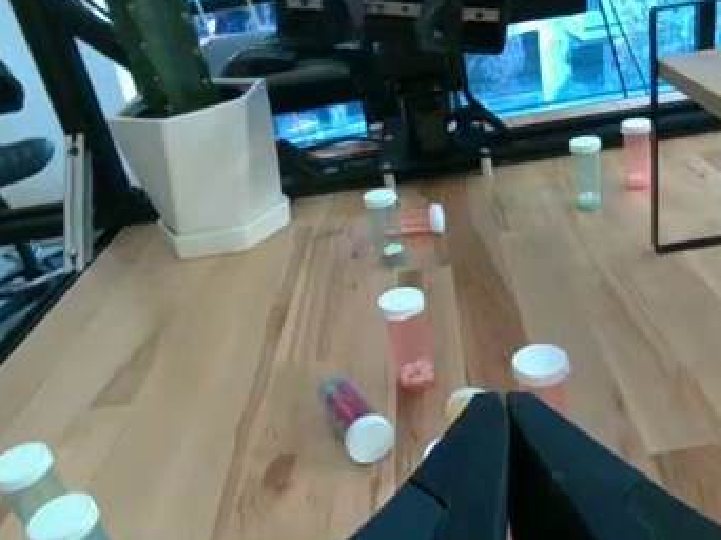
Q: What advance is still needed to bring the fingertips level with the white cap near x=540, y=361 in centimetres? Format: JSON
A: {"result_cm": 20.4}
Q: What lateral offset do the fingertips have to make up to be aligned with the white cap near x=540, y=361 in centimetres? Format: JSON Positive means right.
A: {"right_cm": 3.3}
